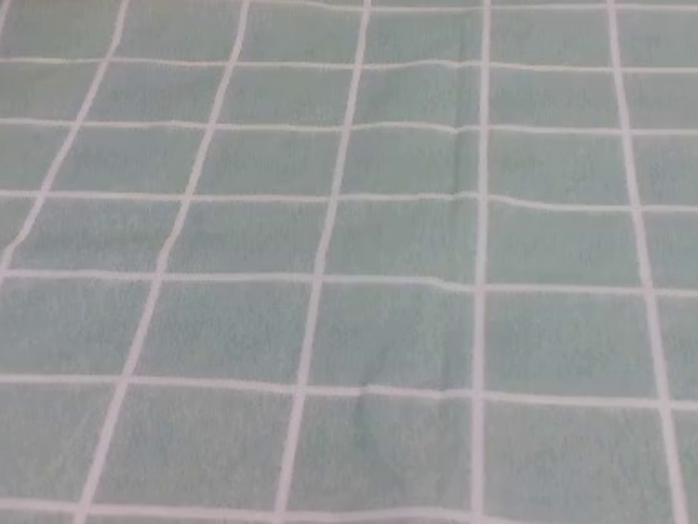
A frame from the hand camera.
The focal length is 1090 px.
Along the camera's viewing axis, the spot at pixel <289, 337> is 12.3 inches out.
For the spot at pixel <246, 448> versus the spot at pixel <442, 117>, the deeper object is the spot at pixel <442, 117>.
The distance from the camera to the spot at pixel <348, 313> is 12.6 inches.
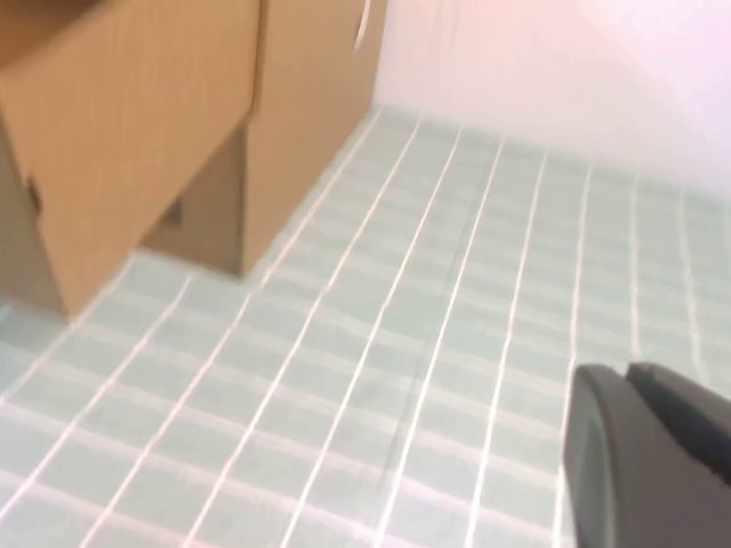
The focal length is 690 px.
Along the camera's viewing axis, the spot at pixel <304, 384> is 18.6 inches out.
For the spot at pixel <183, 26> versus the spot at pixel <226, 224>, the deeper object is the spot at pixel <226, 224>.
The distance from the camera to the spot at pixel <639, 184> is 30.4 inches.
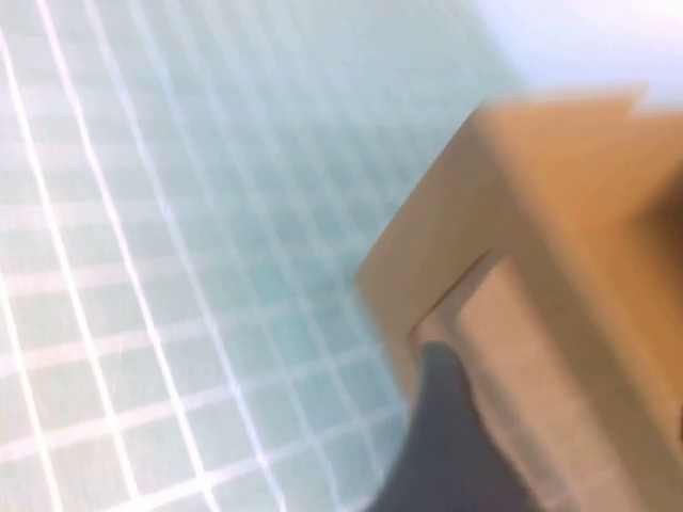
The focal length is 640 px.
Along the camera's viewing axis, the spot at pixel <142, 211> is 17.1 inches out.
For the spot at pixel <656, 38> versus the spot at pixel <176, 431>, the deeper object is the spot at pixel <656, 38>.
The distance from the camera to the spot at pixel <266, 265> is 18.0 inches.
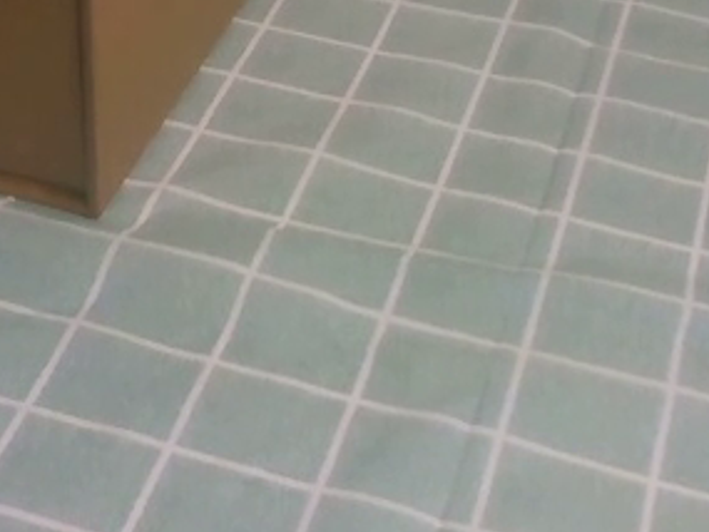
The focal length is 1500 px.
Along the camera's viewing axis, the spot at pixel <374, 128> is 23.9 inches out.
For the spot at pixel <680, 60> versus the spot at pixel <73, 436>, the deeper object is the spot at pixel <680, 60>.
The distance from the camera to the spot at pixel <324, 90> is 24.6 inches.
